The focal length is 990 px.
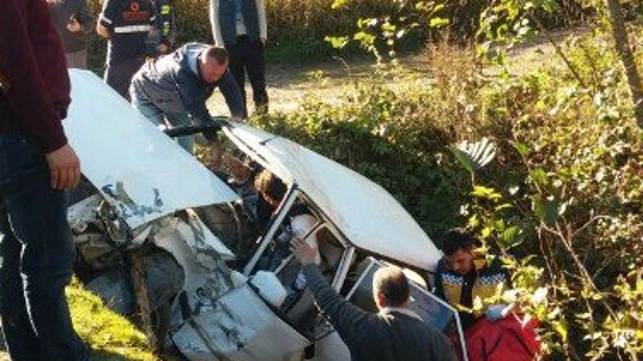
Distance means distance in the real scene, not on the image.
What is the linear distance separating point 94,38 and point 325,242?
10491mm

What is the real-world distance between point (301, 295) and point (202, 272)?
545 mm

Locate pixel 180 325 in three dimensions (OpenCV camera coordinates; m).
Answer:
(-0.70, 0.73, 4.93)

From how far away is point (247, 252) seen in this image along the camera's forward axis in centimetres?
581

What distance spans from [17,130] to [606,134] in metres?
5.14

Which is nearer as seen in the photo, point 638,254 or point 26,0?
point 26,0

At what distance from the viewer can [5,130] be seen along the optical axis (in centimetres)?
363

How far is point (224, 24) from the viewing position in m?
10.4

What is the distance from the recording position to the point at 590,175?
746cm

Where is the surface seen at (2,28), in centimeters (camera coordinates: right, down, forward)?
(-109, -52, 335)

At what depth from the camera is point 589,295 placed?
4.13m

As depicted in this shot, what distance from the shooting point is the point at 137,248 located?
16.6ft

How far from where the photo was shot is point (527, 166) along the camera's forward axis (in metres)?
7.99

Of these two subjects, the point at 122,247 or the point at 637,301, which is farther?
the point at 122,247

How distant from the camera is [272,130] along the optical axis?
9.07 metres

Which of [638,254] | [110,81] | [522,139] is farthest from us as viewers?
[110,81]

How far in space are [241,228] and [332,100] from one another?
5.83 meters

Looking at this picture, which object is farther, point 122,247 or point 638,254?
point 638,254

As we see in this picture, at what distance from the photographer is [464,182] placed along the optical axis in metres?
8.46

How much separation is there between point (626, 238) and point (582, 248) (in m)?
0.36

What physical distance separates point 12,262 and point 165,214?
1174mm

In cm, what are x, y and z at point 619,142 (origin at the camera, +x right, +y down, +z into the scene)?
(221, -28, 755)

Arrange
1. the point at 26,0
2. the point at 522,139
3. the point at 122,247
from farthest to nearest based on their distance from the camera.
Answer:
the point at 522,139
the point at 122,247
the point at 26,0
